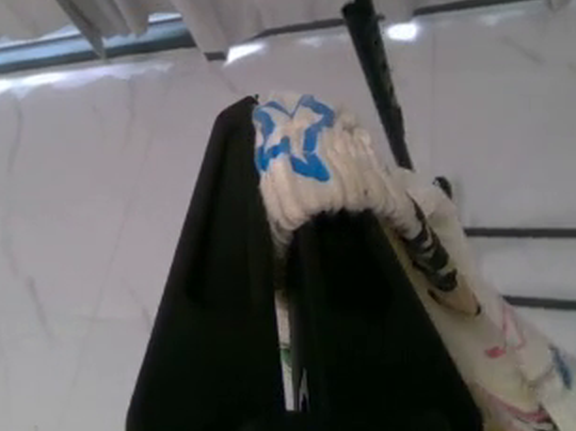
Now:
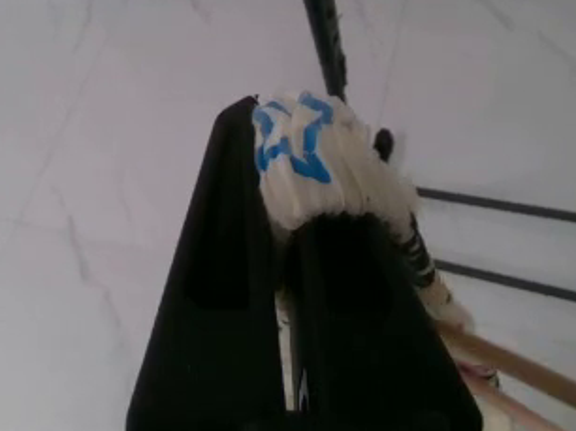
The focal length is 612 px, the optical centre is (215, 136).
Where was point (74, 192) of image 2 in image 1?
[143, 283]
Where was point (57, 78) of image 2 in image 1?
[110, 175]
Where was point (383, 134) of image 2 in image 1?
[438, 181]
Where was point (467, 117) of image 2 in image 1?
[518, 154]
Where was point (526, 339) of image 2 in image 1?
out of view
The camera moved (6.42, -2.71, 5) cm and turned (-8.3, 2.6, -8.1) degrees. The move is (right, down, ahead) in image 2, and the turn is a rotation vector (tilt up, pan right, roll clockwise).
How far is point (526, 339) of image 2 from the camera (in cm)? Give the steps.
In image 1: out of view, so can't triangulate
Depth by eye ≈ 106.5 cm
